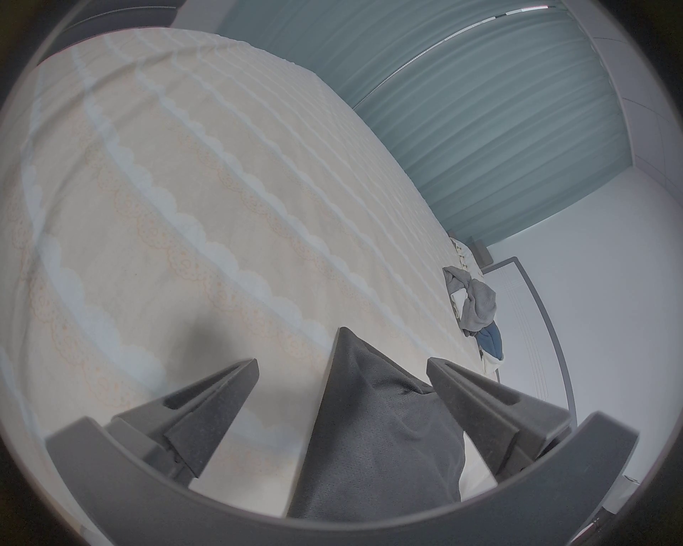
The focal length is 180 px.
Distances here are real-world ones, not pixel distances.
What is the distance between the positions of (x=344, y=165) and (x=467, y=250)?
1264 mm

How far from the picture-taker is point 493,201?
1237 mm

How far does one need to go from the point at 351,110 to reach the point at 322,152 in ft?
3.00

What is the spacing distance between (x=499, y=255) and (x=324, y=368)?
189.1cm

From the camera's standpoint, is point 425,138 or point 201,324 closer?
point 201,324

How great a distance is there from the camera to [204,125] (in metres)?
0.12

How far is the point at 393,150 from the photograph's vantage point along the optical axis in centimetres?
121.6

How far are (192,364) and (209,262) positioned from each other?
0.195 ft

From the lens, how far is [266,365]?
101 millimetres

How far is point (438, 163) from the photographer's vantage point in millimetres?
1193

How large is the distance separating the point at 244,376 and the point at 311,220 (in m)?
0.15

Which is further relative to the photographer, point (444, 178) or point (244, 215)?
point (444, 178)

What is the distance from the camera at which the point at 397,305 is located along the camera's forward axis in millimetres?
247

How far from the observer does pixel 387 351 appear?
0.626 feet

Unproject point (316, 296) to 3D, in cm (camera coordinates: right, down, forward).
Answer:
(-2.0, 1.9, 15.2)

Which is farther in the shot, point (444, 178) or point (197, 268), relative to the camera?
point (444, 178)

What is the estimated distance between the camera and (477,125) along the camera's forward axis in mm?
895

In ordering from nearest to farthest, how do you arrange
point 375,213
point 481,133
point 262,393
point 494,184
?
point 262,393 → point 375,213 → point 481,133 → point 494,184

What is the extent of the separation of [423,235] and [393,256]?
0.31 meters

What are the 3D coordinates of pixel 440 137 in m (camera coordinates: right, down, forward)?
(0.728, -0.991, 1.056)

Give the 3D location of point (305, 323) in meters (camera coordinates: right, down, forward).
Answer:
(-0.026, 0.037, 0.133)

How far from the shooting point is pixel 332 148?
0.31 meters

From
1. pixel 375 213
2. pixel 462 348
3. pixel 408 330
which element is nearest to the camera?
pixel 408 330
